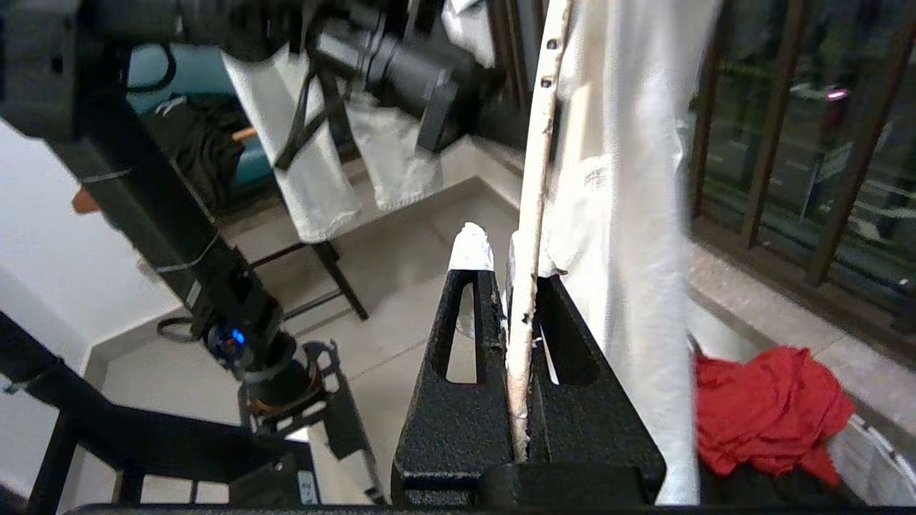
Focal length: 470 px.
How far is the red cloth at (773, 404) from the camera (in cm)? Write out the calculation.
Real span ~ 16.7 cm
Opposite edges: (767, 472), (778, 348)
Span in the image = sqrt((778 - 767)**2 + (472 - 348)**2) = 124 px
Distance from the camera = focal length * real span / span in the image = 470 * 16.7 / 124 = 63.3 cm
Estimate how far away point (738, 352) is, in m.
0.864
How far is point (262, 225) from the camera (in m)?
1.591
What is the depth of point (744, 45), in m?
0.750
